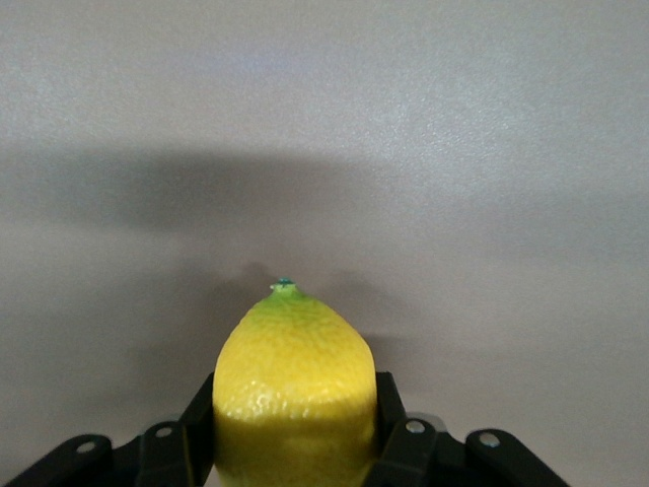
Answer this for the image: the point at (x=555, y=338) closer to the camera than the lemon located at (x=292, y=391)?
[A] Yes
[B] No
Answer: [B] No
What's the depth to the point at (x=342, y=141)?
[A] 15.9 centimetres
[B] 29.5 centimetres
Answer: [A] 15.9 centimetres
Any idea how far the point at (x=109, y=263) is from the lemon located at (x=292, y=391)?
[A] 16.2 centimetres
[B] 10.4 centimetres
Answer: [B] 10.4 centimetres
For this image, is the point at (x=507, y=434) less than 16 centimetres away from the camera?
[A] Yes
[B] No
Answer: [A] Yes
